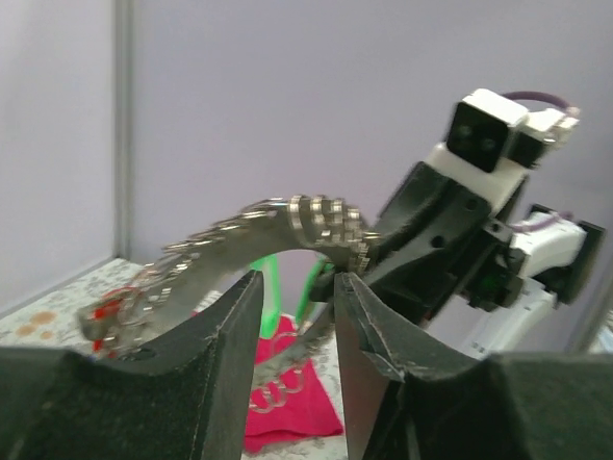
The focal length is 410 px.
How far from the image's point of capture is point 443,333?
862 millimetres

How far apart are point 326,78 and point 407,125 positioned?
0.576ft

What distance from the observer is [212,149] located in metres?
0.879

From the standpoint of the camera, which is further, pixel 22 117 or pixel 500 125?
pixel 22 117

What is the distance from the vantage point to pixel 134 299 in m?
0.136

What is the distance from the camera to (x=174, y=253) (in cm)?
14.7

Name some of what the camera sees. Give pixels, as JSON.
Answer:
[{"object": "keyring", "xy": [273, 225]}]

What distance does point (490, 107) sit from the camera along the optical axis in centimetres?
24.5

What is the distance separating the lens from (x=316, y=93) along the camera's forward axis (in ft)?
2.534

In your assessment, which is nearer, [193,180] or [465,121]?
[465,121]

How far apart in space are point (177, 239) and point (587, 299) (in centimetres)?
87.3

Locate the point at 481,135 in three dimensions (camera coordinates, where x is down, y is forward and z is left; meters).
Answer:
(-0.058, 0.248, -0.108)

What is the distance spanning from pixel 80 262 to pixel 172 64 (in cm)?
49.2

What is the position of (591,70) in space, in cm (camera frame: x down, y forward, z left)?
(-25.2, 62.9, -44.9)

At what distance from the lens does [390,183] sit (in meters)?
0.782

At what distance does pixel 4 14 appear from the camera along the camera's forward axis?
63.1 cm

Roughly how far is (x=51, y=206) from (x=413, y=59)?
0.751 meters

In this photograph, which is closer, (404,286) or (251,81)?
(404,286)
